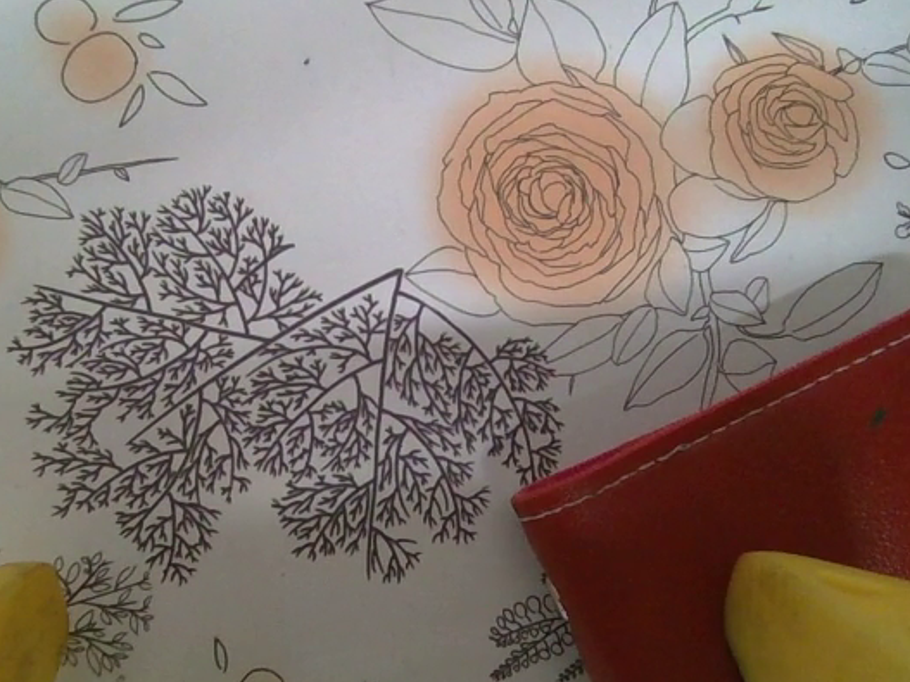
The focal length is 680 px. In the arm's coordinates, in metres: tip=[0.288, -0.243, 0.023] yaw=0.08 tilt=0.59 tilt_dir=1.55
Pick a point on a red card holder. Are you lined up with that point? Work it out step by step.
Red card holder: at (810, 463)
Where the gripper would land: (392, 574)
Gap right in the picture ≈ 0.058 m
Gap up in the picture ≈ 0.016 m
Picture right, in the arm's axes = (cos(yaw), sin(yaw)) = (cos(0.08), sin(0.08)) = (0.997, 0.080)
Picture up, in the arm's axes = (-sin(yaw), cos(yaw)) = (-0.080, 0.997)
Move = gap right × picture right + gap up × picture up = 0.058 × (0.997, 0.080) + 0.016 × (-0.080, 0.997) = (0.057, 0.021) m
Goal = tip + move = (0.288, -0.243) + (0.057, 0.021) = (0.345, -0.222) m
Distance to move = √(0.057² + 0.021²) = 0.061 m
Lined up (within 0.02 m)? 0.061 ≥ 0.02, so no
